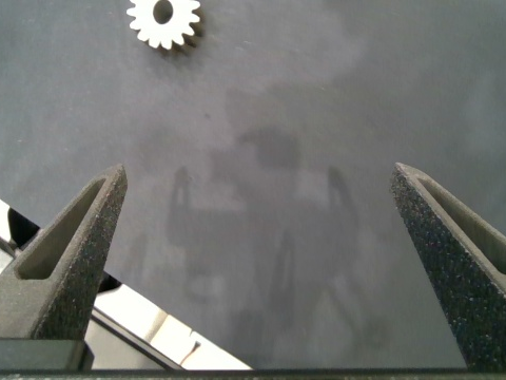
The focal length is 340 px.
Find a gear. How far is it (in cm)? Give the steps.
Pixel: (164, 17)
Opposite edges: (130, 24), (191, 24)
Apparent span = 191 - 130 = 61 px
Physical span ≈ 3.8 cm
Depth = focal length · physical span / apparent span = 340 · 3.8 / 61 = 21.2 cm
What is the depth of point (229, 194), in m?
0.241
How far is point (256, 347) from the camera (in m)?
0.257
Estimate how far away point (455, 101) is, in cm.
21.6
